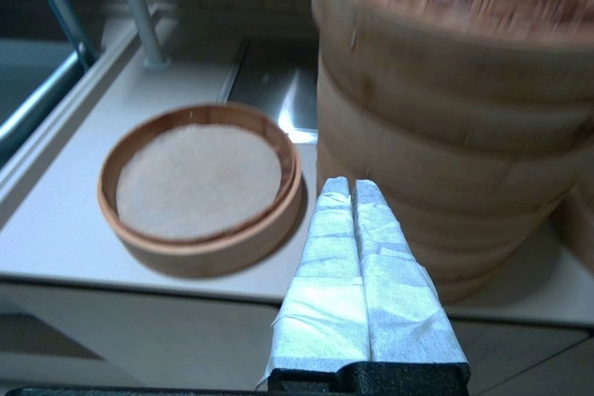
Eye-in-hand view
Would the bamboo steamer lid at column 182, row 251 make it through a 8 inches-wide passage? No.
